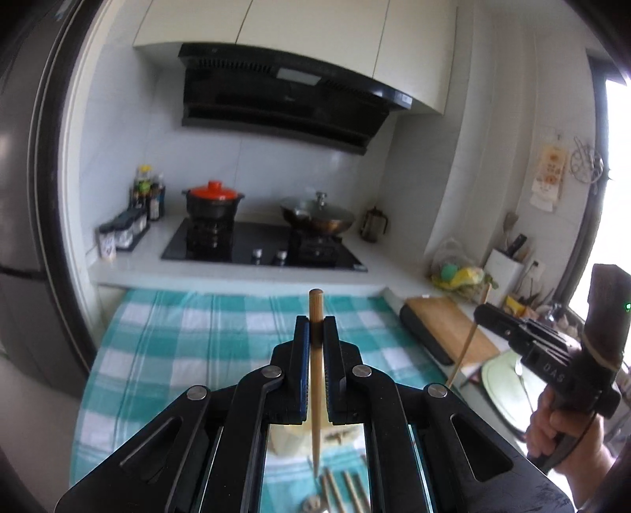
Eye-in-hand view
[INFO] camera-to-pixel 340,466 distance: 12 inches
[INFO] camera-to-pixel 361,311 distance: 31 inches
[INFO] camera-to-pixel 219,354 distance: 19 inches
